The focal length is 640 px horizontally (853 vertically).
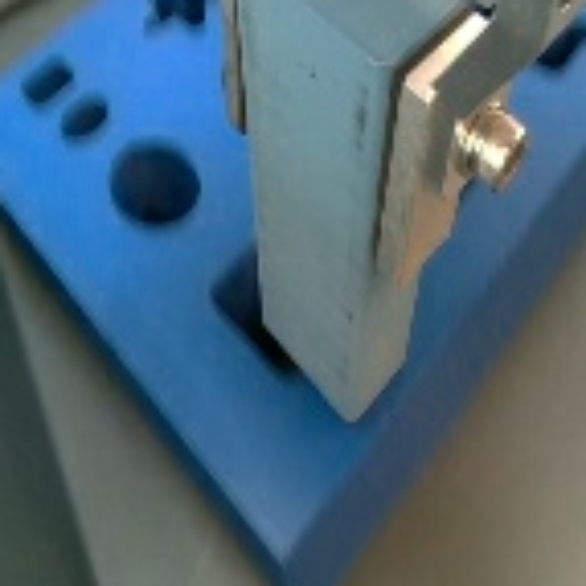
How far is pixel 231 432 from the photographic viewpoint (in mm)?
193

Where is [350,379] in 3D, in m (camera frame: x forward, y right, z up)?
(0.171, 0.015, -0.017)

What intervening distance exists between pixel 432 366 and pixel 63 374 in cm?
16.3

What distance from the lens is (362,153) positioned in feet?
0.397

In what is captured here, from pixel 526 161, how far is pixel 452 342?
63 millimetres

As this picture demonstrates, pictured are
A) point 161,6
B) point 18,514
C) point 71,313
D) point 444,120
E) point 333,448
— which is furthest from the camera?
point 161,6

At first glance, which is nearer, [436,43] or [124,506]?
[436,43]

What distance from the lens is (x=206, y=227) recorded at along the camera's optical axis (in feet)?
0.777

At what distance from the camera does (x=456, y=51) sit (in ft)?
0.356

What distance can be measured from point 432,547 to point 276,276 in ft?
0.315

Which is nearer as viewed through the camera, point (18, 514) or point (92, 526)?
point (18, 514)

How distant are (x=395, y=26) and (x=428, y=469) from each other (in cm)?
15.0

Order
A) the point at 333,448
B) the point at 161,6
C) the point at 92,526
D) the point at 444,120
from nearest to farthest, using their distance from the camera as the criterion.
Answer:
the point at 444,120 < the point at 333,448 < the point at 92,526 < the point at 161,6

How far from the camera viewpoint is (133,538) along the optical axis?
0.236 meters

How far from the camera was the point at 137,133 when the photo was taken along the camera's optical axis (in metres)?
0.269

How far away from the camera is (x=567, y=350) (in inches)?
9.75

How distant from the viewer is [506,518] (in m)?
0.220

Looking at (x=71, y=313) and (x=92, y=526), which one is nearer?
(x=92, y=526)

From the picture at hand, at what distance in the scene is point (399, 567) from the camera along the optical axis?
8.56 inches

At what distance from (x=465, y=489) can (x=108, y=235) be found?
14.8 cm

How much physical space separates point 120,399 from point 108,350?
0.038m

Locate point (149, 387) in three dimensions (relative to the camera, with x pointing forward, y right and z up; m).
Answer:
(0.206, -0.046, -0.023)

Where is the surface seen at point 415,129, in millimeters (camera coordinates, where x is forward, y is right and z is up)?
(110, 21, 21)
